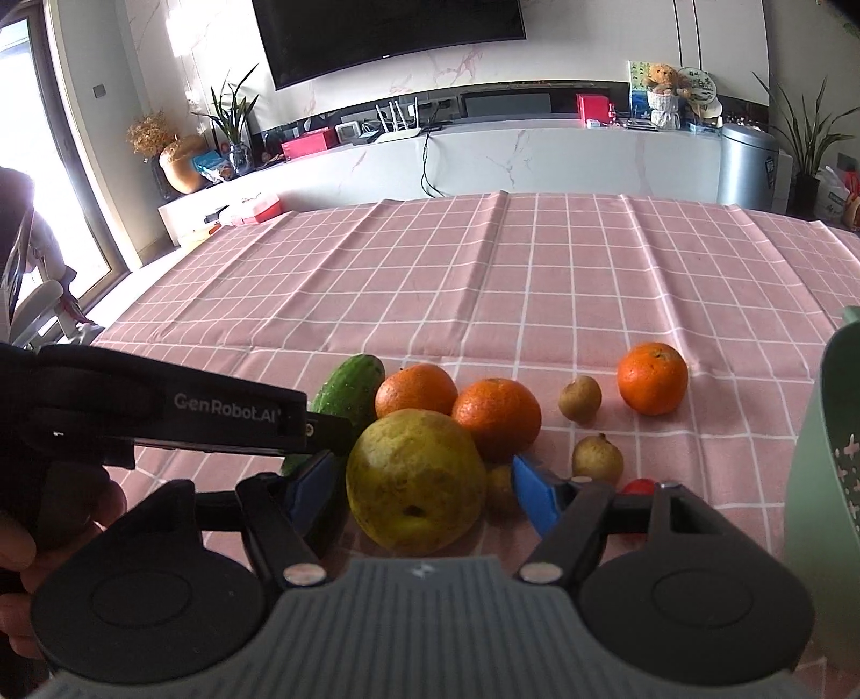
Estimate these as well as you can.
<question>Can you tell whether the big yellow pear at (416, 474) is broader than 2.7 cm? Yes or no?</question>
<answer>Yes</answer>
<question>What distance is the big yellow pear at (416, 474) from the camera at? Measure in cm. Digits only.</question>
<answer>14.4</answer>
